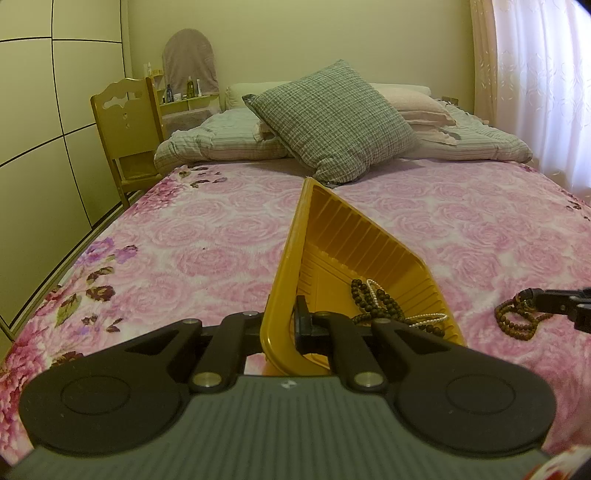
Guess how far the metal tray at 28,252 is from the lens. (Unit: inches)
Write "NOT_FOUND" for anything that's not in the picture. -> NOT_FOUND
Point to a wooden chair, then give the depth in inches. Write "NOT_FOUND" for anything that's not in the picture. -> 129,129, 44.0 in
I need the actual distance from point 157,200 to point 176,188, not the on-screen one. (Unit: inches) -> Around 3.5 in
